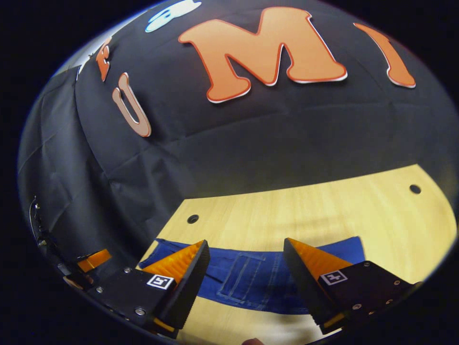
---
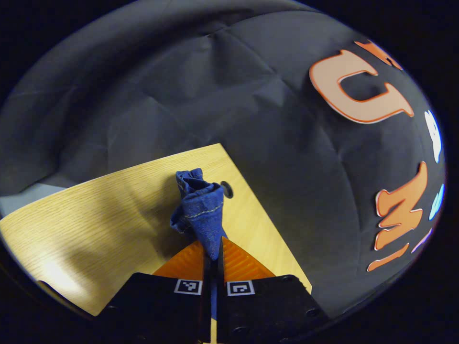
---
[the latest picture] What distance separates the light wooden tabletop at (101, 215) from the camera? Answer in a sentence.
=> The distance between the camera and the light wooden tabletop at (101, 215) comes out to 13.5 centimetres.
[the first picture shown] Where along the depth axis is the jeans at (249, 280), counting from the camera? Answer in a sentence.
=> By my estimate, the jeans at (249, 280) are 26.5 centimetres from the camera.
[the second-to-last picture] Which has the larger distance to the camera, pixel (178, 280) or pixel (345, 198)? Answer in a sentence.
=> In terms of distance to the camera, between pixel (178, 280) and pixel (345, 198) the larger belongs to pixel (345, 198).
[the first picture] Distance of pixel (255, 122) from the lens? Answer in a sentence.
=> From the lens, pixel (255, 122) is about 38.6 centimetres away.
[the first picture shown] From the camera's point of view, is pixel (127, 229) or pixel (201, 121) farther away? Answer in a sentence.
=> Of pixel (201, 121) and pixel (127, 229), the more distant from the viewpoint is pixel (127, 229).
